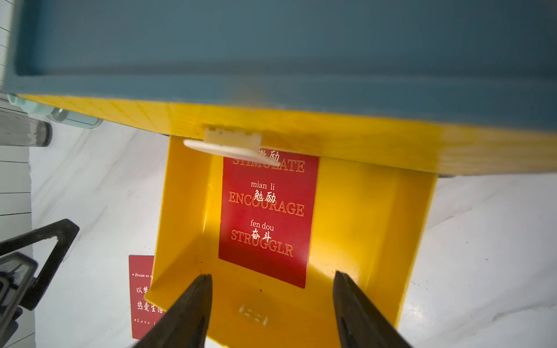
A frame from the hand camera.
* **fingertip-to-drawer postcard distance:** 10 centimeters
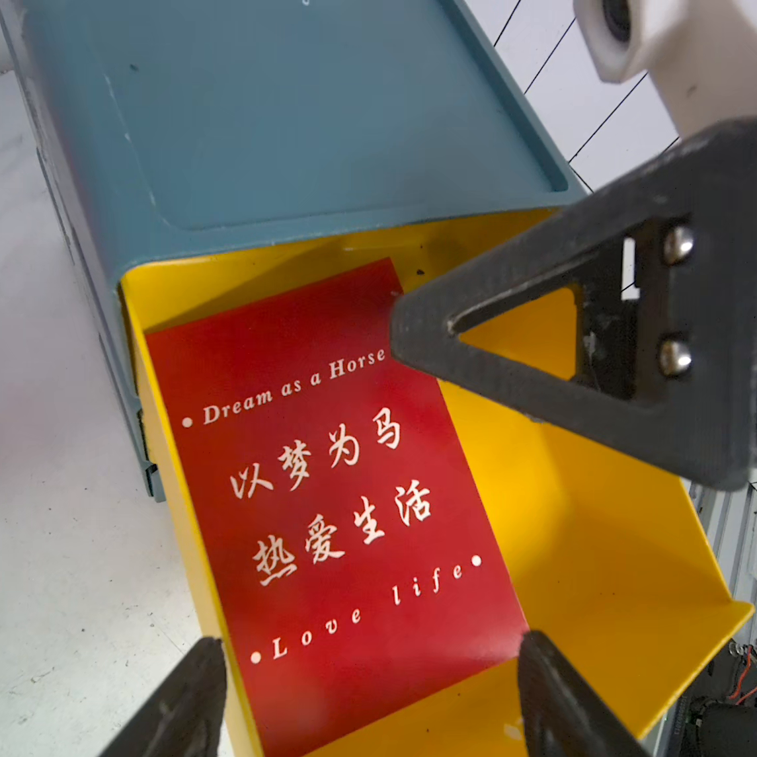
* **fingertip-to-red postcard at [338, 494] distance:** 6 centimeters
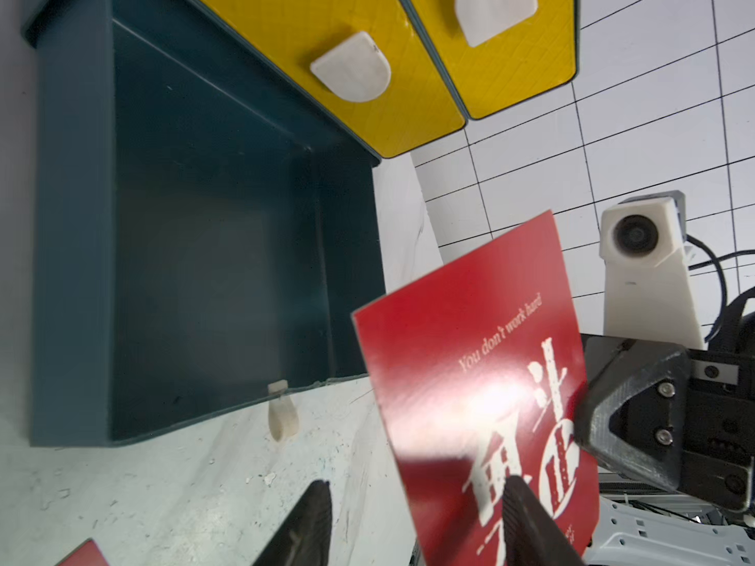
* **fingertip-to-pulled-out bottom drawer at [75, 251] distance:** 14 centimeters
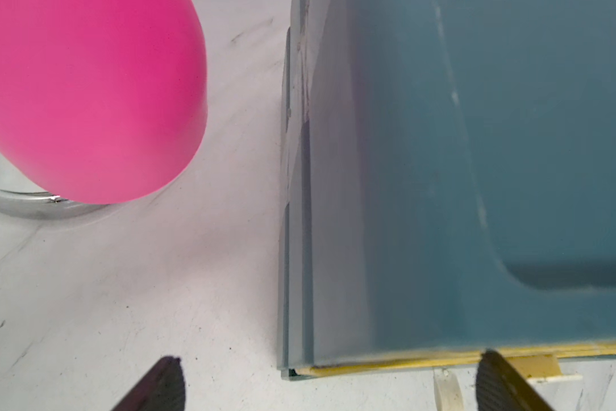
* **fingertip-to-pink goblet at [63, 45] distance:** 9 centimeters
